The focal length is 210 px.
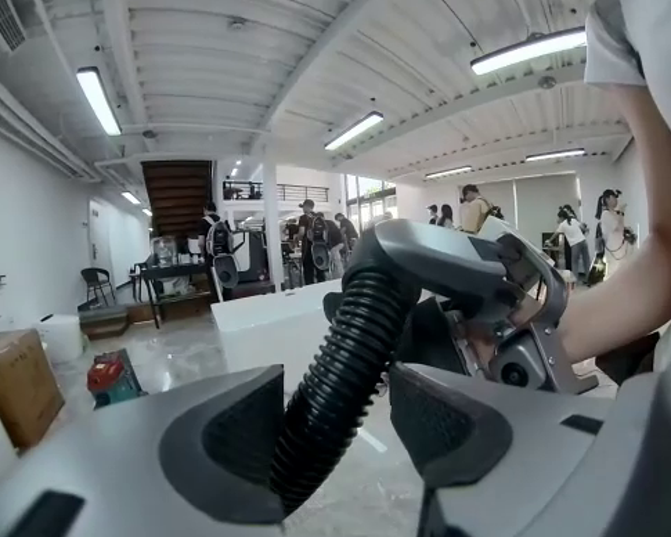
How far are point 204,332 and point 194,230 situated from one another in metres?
3.361

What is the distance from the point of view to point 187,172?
3388 millimetres

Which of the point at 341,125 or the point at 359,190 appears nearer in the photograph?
the point at 341,125

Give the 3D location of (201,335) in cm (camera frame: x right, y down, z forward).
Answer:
(-167.3, 84.2, 231.2)

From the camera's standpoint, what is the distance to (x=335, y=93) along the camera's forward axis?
2166mm

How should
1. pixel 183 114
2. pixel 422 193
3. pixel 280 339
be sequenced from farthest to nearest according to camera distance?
pixel 422 193, pixel 183 114, pixel 280 339

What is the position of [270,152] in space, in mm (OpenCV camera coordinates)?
(-1260, -2225, 3646)

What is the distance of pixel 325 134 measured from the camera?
329.7cm

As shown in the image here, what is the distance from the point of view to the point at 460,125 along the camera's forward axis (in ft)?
9.165

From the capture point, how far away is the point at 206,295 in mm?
2983

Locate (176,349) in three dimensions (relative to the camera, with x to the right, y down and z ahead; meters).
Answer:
(-1.753, 0.899, 1.921)

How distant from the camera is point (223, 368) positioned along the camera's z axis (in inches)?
65.02

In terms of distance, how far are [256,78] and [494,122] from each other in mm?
3588

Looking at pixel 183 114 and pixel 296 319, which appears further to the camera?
pixel 183 114

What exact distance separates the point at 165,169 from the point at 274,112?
2565mm

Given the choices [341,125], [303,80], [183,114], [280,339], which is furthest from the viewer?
[341,125]

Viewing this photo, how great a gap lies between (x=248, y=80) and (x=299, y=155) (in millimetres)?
2232

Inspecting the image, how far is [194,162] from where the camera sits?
10.844ft

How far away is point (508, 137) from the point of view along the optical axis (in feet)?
9.556

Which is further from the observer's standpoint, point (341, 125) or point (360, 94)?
point (341, 125)

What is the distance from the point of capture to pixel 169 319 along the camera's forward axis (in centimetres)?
282.3

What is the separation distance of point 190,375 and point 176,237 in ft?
11.448

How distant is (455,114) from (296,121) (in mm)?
2306
